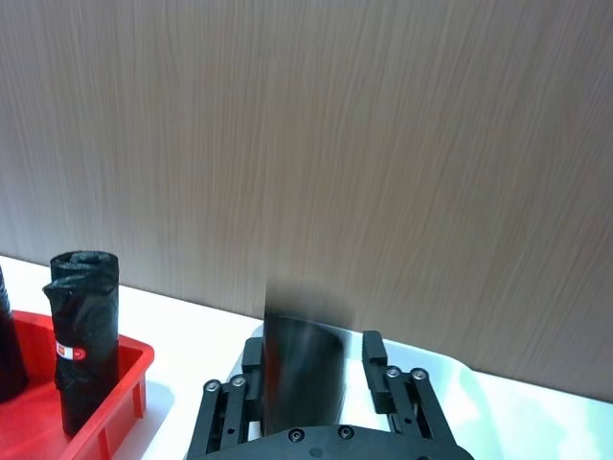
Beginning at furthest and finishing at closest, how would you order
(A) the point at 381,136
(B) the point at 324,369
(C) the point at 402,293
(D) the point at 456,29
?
(C) the point at 402,293 → (A) the point at 381,136 → (D) the point at 456,29 → (B) the point at 324,369

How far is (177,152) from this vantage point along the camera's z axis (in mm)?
434

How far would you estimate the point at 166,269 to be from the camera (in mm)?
509

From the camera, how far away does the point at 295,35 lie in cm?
35.9

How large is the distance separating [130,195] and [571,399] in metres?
0.594

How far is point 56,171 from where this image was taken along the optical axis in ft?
1.568

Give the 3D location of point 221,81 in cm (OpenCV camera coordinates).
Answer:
(-8.6, -15.5, 39.1)

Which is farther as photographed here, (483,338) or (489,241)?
(483,338)

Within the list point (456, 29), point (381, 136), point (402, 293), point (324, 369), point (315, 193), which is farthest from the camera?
point (402, 293)

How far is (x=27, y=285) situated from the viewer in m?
0.508

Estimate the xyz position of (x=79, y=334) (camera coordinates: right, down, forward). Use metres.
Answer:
(-0.174, 0.081, 0.290)

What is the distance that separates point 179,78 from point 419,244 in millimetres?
316

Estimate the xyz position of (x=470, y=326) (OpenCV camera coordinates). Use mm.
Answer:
(198, 114, 448)

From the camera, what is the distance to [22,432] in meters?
0.326

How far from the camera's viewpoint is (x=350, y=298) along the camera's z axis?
46.8 cm

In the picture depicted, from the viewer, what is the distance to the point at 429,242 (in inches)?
16.39

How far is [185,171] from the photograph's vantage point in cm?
44.2

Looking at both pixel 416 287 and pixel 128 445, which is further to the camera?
pixel 416 287

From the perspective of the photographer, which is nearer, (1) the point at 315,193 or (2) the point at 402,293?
(1) the point at 315,193

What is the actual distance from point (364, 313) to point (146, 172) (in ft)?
1.044

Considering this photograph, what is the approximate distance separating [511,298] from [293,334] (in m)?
0.370

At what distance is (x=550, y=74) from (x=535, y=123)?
0.138 feet

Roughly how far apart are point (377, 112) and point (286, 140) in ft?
0.323
